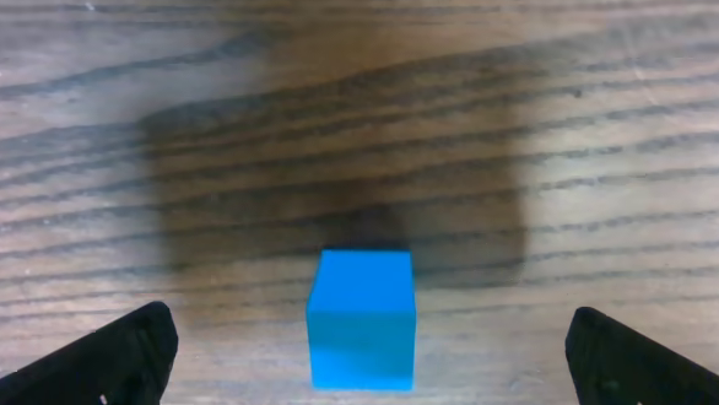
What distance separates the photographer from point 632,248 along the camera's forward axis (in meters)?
0.110

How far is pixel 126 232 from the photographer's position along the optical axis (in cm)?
11.6

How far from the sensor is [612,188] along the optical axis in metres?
0.103

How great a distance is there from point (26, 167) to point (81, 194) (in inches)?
0.59

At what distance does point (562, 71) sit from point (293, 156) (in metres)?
0.068

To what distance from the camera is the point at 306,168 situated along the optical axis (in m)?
0.105

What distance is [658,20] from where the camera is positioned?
0.283ft

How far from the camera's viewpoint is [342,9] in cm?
8.9

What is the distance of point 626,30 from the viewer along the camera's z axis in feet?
0.287

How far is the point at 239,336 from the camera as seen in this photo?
0.425 ft

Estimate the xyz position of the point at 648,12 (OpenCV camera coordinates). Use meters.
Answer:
(0.063, -0.042, 0.086)

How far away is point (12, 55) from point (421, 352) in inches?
5.36

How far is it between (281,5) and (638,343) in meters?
0.102

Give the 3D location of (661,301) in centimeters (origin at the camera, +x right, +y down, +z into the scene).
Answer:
(9.0, 2.9, 11.6)

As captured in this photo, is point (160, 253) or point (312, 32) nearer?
point (312, 32)

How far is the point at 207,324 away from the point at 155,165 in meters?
0.054

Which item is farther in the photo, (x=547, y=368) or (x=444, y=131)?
(x=547, y=368)

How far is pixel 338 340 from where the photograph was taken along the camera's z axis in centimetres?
9.6

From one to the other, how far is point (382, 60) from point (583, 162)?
0.186 feet

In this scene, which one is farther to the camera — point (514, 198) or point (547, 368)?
point (547, 368)

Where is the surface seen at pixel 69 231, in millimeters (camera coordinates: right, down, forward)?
(-83, 8, 117)
